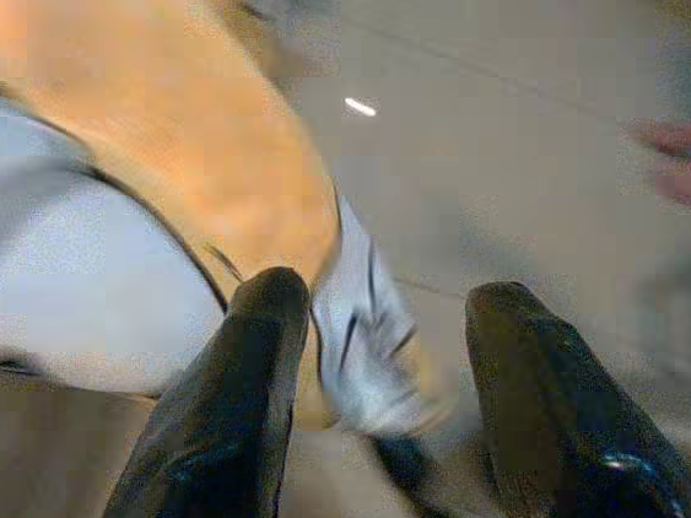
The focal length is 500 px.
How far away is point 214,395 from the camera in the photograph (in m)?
0.064

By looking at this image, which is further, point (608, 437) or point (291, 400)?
point (291, 400)

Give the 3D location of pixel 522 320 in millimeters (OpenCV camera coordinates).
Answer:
(28, 10, 81)

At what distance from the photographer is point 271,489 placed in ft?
0.233

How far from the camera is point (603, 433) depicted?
0.061 m

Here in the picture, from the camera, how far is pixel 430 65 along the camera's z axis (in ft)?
3.087

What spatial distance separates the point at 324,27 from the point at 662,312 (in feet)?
2.601

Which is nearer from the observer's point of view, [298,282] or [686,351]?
[298,282]

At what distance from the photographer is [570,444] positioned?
0.061 metres

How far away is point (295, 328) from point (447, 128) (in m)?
0.872

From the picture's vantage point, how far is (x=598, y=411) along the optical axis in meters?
0.063

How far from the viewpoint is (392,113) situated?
874 mm

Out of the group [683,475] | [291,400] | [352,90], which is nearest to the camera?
[683,475]

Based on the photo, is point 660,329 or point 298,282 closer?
point 298,282

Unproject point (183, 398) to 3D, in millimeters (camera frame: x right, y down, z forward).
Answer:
(-21, 18, 66)

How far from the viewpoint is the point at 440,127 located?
0.897m

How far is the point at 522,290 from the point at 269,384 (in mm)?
55

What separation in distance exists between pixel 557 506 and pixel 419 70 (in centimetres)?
95.0

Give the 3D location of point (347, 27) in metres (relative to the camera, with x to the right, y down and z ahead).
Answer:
(0.005, -0.421, 0.905)

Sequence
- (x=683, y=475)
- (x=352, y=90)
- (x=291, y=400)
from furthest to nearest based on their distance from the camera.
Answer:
(x=352, y=90), (x=291, y=400), (x=683, y=475)

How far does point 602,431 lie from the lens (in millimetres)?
61

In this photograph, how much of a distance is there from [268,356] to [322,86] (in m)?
0.838
